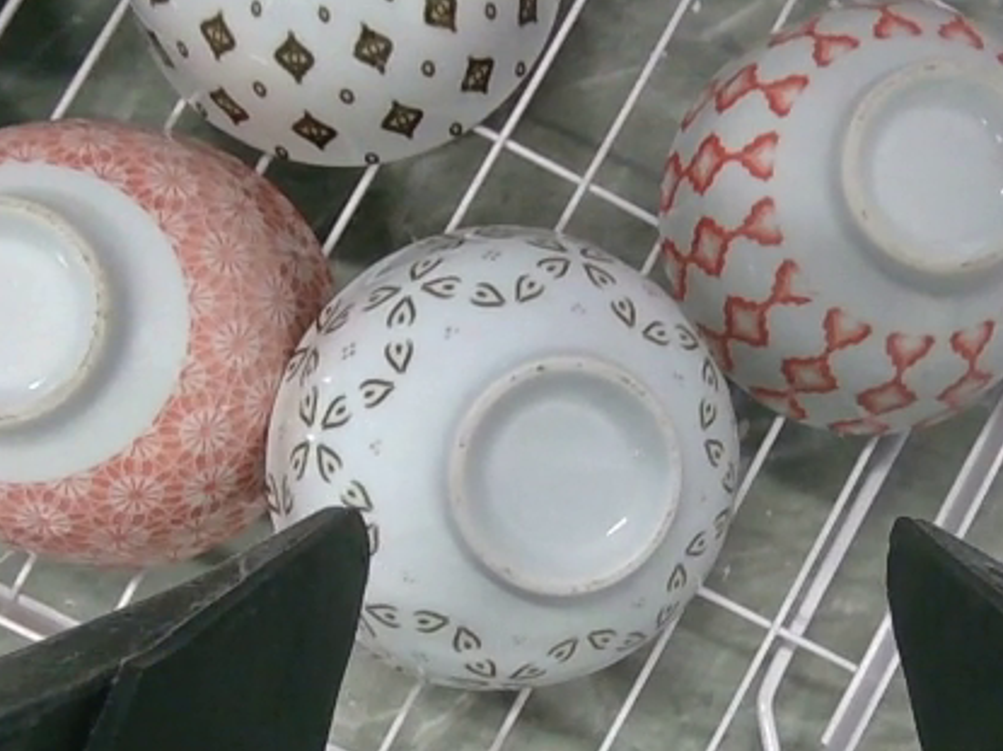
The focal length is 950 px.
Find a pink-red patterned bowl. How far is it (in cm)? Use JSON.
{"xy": [90, 295], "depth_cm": 19.2}
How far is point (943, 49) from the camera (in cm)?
21.6
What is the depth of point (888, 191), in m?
0.207
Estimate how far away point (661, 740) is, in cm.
30.0
